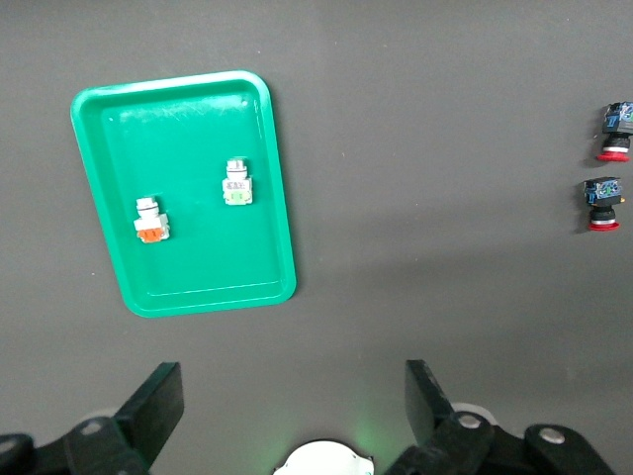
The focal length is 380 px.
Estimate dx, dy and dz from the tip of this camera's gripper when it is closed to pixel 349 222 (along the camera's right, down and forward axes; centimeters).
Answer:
(5.5, -9.2, 41.1)

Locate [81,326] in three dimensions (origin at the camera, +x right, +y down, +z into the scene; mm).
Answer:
(-386, 137, 616)

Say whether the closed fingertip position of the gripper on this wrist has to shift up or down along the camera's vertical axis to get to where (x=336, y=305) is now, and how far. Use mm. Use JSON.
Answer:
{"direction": "down", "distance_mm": 40}

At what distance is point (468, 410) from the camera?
0.683 meters

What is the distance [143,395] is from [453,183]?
52.5cm

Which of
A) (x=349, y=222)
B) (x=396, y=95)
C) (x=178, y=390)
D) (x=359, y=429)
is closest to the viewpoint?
(x=178, y=390)

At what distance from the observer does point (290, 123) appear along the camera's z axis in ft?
1.744

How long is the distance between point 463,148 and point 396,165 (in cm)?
9.9

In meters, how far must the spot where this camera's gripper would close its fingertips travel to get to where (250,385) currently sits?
0.538

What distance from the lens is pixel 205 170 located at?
0.548 metres

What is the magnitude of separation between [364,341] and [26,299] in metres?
0.545

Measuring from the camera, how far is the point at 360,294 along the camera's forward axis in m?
0.611

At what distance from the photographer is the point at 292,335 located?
2.069ft

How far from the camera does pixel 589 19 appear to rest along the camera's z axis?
1.646 feet

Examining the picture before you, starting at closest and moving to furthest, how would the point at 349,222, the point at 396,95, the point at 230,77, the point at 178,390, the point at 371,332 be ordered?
the point at 178,390
the point at 230,77
the point at 396,95
the point at 349,222
the point at 371,332

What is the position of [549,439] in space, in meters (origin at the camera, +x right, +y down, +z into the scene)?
(0.057, 0.050, 0.095)

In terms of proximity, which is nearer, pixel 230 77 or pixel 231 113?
pixel 230 77

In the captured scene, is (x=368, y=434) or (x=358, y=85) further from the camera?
(x=368, y=434)

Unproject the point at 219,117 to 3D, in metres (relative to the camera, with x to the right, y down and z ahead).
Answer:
(-0.138, -0.171, 0.527)

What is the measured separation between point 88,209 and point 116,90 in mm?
180

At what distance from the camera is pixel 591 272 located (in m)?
0.610

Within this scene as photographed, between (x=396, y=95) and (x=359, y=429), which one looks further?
(x=359, y=429)

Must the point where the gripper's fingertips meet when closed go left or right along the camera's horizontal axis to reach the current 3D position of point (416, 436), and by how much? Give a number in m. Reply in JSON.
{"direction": "right", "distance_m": 0.044}

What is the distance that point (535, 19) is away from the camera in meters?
0.500

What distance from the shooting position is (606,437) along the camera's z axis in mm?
708

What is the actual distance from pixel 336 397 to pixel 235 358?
0.619 ft

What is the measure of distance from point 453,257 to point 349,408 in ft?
1.055
